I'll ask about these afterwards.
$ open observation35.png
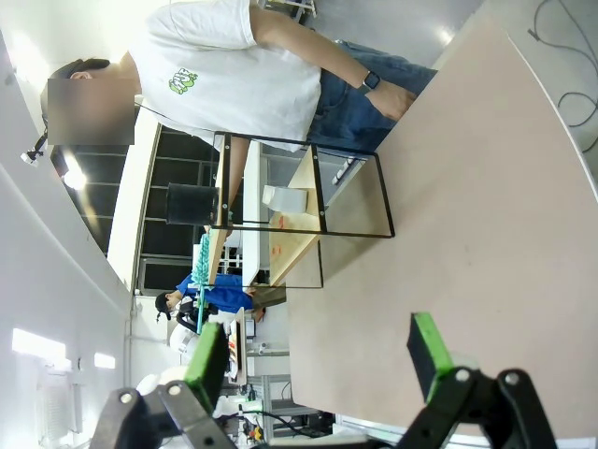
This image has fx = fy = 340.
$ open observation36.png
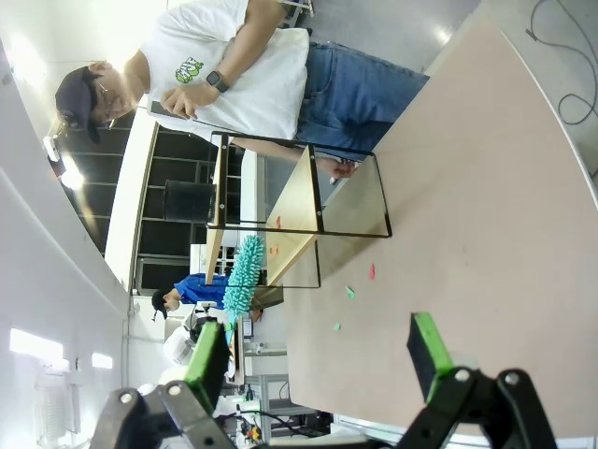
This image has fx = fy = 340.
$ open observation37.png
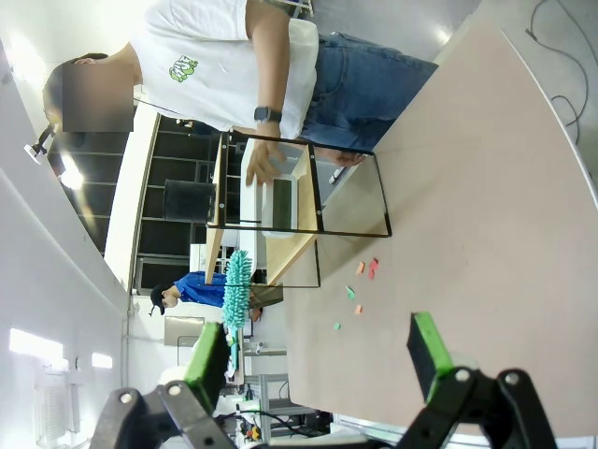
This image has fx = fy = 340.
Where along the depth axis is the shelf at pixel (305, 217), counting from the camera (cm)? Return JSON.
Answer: {"answer_cm": 66}
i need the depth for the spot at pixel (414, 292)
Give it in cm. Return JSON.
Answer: {"answer_cm": 57}
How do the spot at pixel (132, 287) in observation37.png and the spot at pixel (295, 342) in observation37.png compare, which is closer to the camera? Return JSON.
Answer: {"answer": "spot at pixel (295, 342) in observation37.png"}
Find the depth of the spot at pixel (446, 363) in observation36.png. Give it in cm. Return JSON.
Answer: {"answer_cm": 11}
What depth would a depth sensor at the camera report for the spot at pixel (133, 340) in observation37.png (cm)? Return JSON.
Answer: {"answer_cm": 508}
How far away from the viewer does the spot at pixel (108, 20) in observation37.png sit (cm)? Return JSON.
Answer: {"answer_cm": 320}
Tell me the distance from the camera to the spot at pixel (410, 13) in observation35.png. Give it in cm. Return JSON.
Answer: {"answer_cm": 185}
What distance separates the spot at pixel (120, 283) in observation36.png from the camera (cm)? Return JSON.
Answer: {"answer_cm": 483}
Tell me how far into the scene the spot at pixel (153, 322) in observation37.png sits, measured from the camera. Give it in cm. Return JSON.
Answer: {"answer_cm": 528}
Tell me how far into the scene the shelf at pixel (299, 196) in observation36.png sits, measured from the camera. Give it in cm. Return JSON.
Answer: {"answer_cm": 69}
